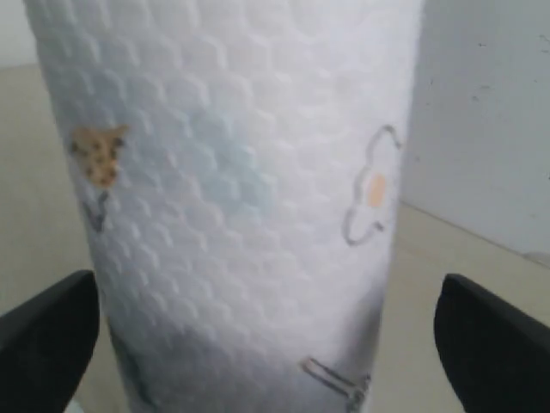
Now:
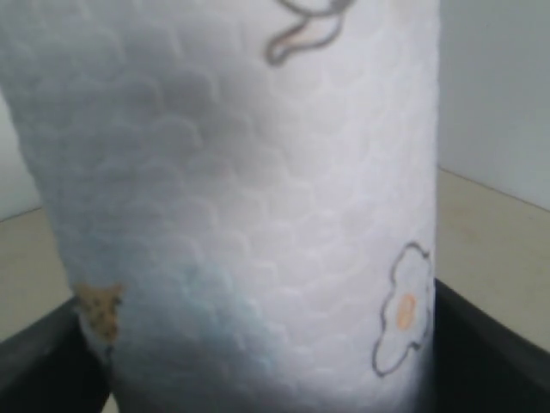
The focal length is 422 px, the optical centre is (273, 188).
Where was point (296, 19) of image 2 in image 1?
out of view
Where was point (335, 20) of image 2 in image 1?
out of view
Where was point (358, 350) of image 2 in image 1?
moved
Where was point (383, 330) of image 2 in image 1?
moved
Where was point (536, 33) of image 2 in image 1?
out of view
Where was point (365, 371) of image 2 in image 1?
moved
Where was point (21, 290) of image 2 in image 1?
out of view
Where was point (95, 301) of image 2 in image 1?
moved
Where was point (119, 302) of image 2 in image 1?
moved
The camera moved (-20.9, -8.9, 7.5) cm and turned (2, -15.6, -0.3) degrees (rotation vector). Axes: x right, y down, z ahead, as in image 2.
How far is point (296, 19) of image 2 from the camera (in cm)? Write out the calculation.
In image 1: out of view, so can't triangulate
Depth by eye ≈ 5.1 cm
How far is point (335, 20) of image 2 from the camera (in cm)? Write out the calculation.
In image 1: out of view, so can't triangulate
Depth by eye ≈ 5.3 cm
